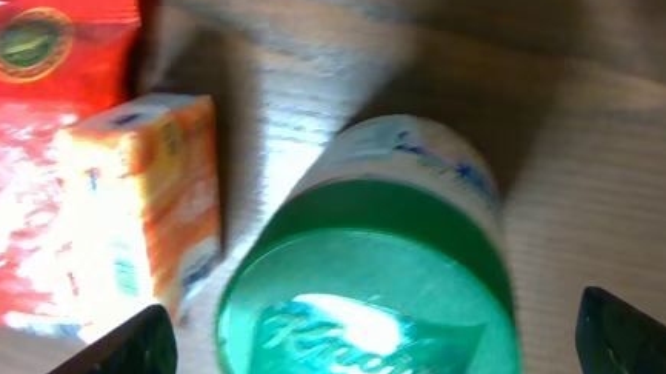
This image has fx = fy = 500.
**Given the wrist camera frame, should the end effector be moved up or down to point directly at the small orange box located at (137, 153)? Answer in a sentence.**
Per the wrist feed, pointing the jaws at the small orange box needs a move up.

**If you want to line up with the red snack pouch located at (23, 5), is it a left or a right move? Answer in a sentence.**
For alignment with the red snack pouch located at (23, 5), the direction of travel is left.

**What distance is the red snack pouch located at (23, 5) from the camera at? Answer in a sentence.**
The red snack pouch located at (23, 5) lies at roughly 169 mm from the camera.

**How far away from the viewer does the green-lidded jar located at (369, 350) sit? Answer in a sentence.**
Along the camera's viewing axis, the green-lidded jar is 105 mm out.

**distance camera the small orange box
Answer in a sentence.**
In this image, the depth of the small orange box is roughly 140 mm.

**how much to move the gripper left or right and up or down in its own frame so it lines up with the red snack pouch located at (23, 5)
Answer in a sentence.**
The in-plane displacement from the gripper axis to the red snack pouch located at (23, 5) amounts to 117 mm to the left and 48 mm up.

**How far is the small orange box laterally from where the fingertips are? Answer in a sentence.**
In the left-right direction, the small orange box is displaced from the claw by 64 mm to the left.

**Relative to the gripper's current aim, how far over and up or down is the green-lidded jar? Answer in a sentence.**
You point straight at the green-lidded jar after moving 2 mm to the right and 10 mm down.

